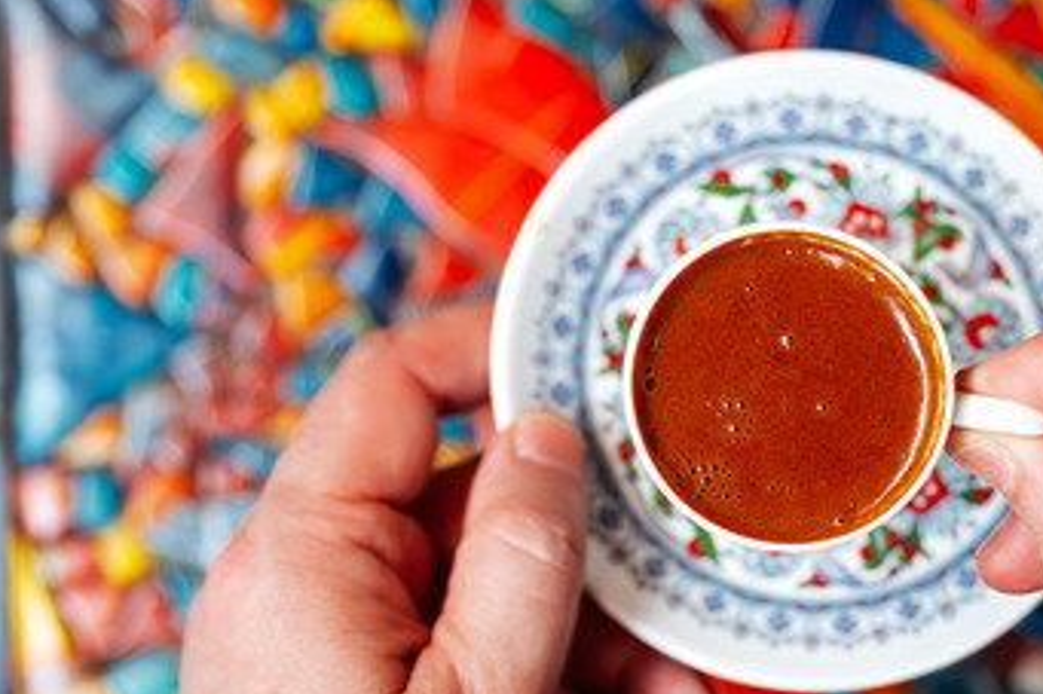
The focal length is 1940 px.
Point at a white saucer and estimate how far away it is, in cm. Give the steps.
Position in the image: (839, 181)
Edges: (760, 683), (821, 53)
Size in pixels = √((821 − 760)² + (683 − 53)²) = 633 px
Physical size ≈ 12.1 cm
Distance from the camera = focal length × physical size ÷ size in pixels = 1940 × 12.1 ÷ 633 = 37.1 cm
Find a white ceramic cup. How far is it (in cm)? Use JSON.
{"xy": [931, 353], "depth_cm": 35.6}
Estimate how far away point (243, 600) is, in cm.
34.8
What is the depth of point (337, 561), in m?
0.352
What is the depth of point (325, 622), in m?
0.344
